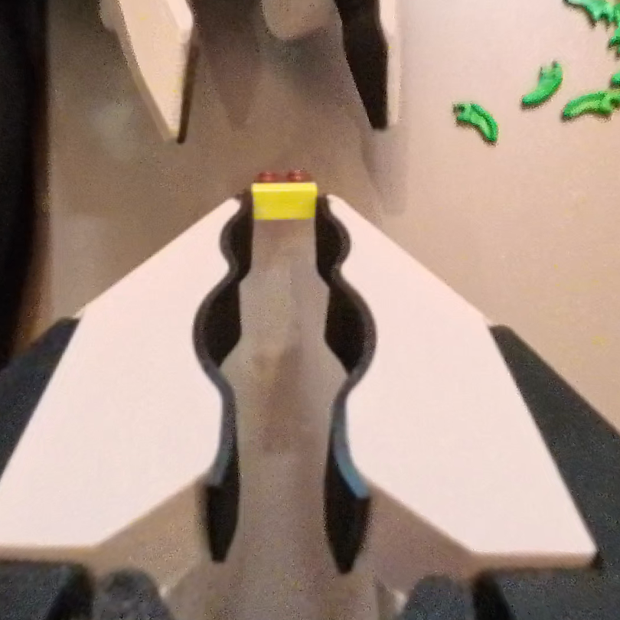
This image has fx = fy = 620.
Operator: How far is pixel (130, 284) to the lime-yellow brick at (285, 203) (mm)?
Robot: 59
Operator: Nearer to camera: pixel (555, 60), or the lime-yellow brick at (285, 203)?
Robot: lime-yellow brick at (285, 203)
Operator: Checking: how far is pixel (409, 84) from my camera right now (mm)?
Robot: 221
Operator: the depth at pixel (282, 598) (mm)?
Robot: 200
